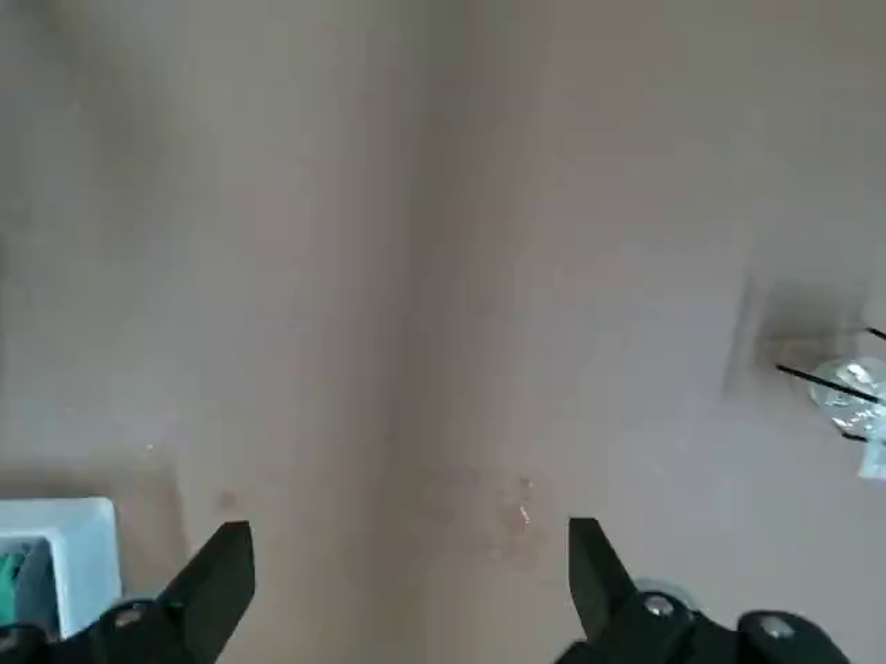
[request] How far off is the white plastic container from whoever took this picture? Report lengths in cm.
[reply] 52.7 cm
